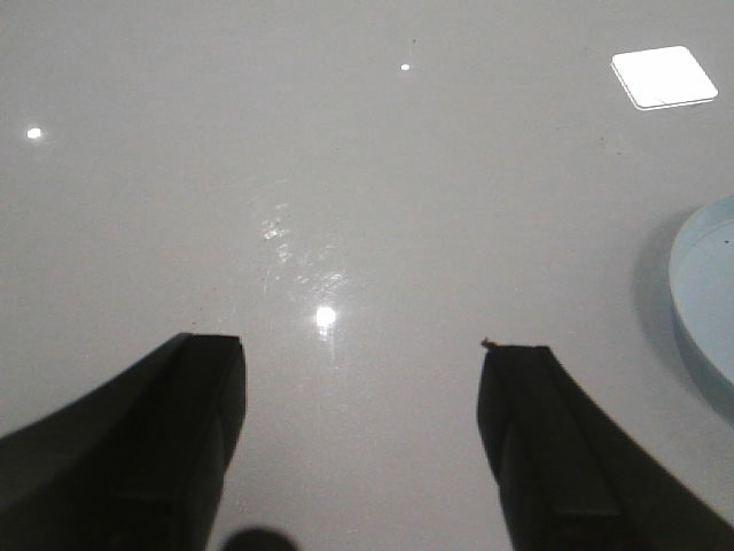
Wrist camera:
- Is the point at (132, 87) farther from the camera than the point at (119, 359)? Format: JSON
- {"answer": true}
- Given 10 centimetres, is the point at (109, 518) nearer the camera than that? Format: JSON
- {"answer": true}
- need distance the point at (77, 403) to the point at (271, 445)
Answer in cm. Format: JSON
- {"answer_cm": 27.1}
